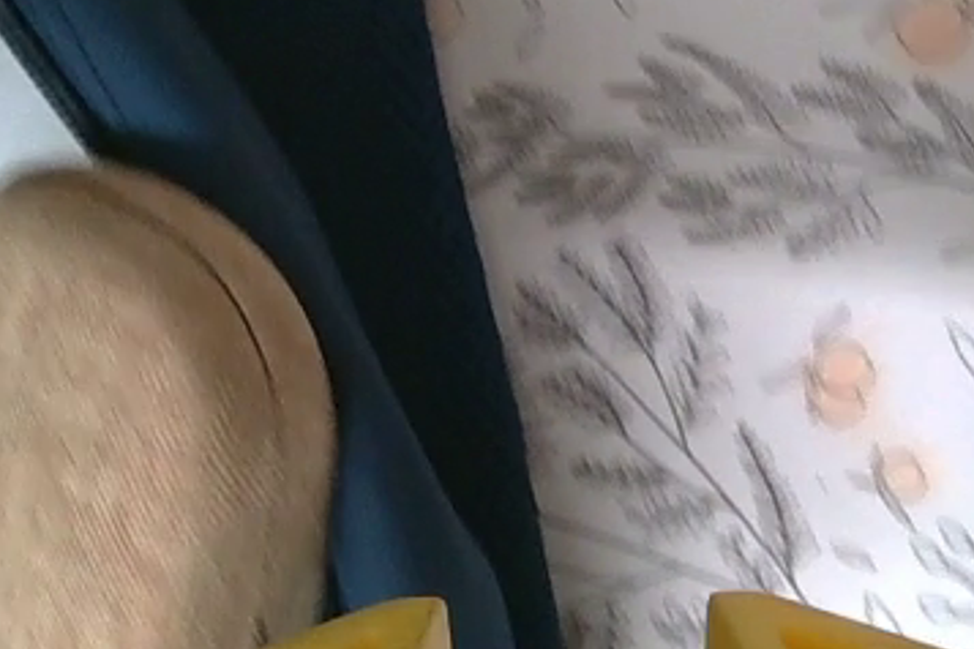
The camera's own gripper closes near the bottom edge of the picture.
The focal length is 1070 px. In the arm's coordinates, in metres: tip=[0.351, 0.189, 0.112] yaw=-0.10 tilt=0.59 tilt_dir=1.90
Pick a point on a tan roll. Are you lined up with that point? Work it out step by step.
Tan roll: at (66, 459)
Spot straight below the gripper: (722, 488)
Error right in the picture ≈ -0.063 m
Error up in the picture ≈ 0.014 m
Picture right, in the arm's axes = (cos(yaw), sin(yaw)) = (cos(-0.10), sin(-0.10)) = (0.995, -0.100)
Picture up, in the arm's axes = (-sin(yaw), cos(yaw)) = (0.100, 0.995)
Move = error right × picture right + error up × picture up = -0.063 × (0.995, -0.100) + 0.014 × (0.100, 0.995) = (-0.061, 0.020) m
Goal = tip + move = (0.351, 0.189) + (-0.061, 0.020) = (0.290, 0.209) m
Distance to move = √((-0.061)² + 0.020²) = 0.064 m
Lined up (within 0.02 m)? 0.064 ≥ 0.02, so no
